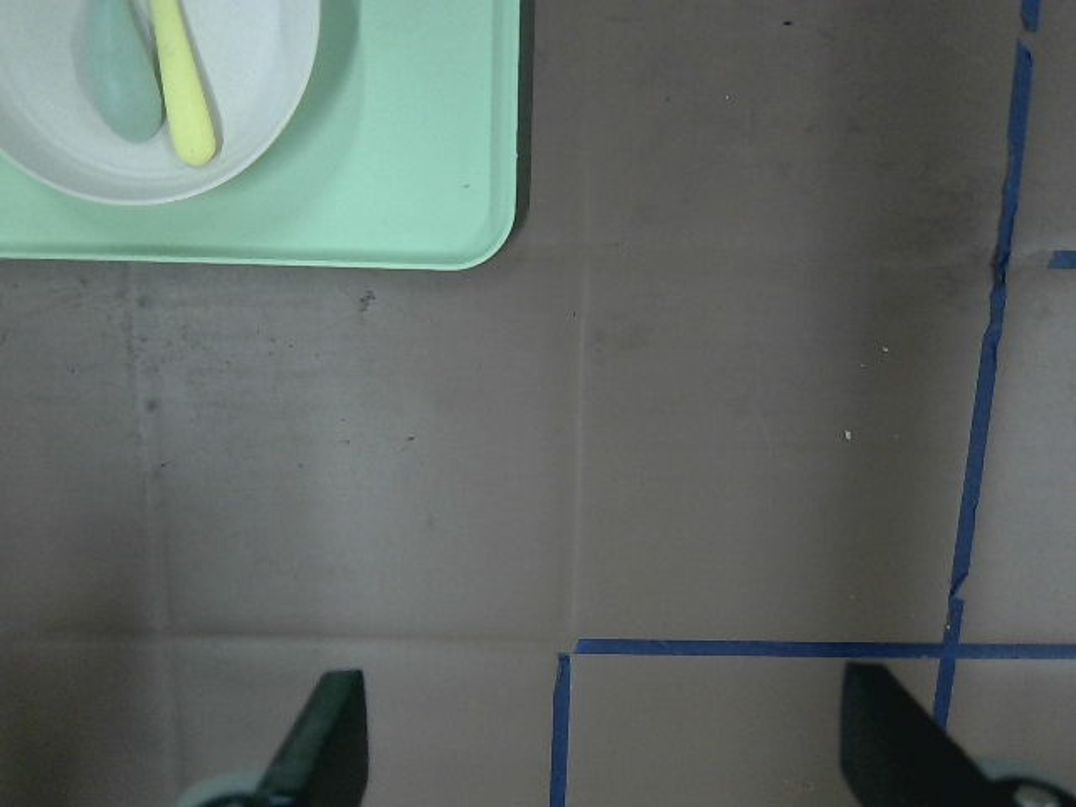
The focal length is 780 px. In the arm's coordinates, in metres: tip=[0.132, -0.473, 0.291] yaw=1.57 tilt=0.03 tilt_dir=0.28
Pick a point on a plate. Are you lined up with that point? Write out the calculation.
Plate: pixel (256, 46)
Where the gripper would land: (562, 441)
Offset right in the image ≈ -0.155 m
Offset up in the image ≈ 0.215 m
Image right, in the arm's axes = (cos(yaw), sin(yaw)) = (cos(1.57), sin(1.57)) = (0.001, 1.000)
Image up, in the arm's axes = (-sin(yaw), cos(yaw)) = (-1.000, 0.001)
Move = offset right * image right + offset up * image up = -0.155 * (0.001, 1.000) + 0.215 * (-1.000, 0.001) = (-0.215, -0.155) m
New position = tip + move = (0.132, -0.473) + (-0.215, -0.155) = (-0.083, -0.628) m
Distance to move = sqrt((-0.215)^2 + (-0.155)^2) = 0.265 m
Lined up (within 0.02 m)? 0.265 >= 0.02, so no
